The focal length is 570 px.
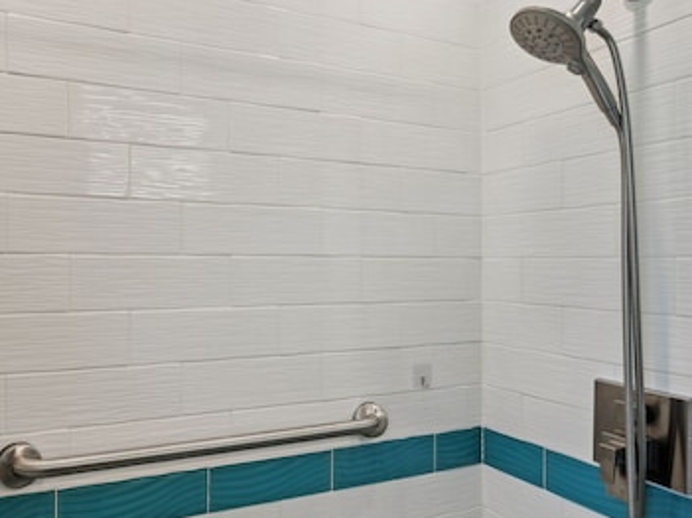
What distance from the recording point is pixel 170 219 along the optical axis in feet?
3.42

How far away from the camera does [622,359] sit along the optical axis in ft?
3.84

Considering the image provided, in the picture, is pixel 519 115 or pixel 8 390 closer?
pixel 8 390

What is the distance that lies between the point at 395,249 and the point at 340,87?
0.37 metres

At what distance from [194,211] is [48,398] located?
0.43 metres

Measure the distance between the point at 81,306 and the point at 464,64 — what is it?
1.04 m

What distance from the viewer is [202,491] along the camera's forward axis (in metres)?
1.07

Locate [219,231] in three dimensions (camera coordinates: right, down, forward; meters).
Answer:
(-0.25, -0.05, 1.09)

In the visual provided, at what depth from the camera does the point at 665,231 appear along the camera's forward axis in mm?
1093

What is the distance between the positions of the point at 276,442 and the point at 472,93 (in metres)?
0.93

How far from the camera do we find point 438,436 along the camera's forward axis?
1.38 meters

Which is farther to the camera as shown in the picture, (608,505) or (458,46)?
(458,46)

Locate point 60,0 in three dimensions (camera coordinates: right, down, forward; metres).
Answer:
(-0.50, -0.45, 0.94)

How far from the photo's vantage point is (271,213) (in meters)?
1.15

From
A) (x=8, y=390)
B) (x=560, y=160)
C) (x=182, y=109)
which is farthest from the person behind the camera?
(x=560, y=160)

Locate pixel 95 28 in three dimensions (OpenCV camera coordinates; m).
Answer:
(-0.45, -0.41, 0.97)

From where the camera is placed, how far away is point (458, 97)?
1424mm

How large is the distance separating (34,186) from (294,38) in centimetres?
60

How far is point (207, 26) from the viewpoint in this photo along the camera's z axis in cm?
109

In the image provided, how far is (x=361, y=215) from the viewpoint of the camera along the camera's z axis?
1.27 meters

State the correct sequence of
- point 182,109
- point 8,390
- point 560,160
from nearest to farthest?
point 8,390
point 182,109
point 560,160

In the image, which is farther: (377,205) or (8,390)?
(377,205)

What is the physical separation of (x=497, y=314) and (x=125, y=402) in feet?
2.86
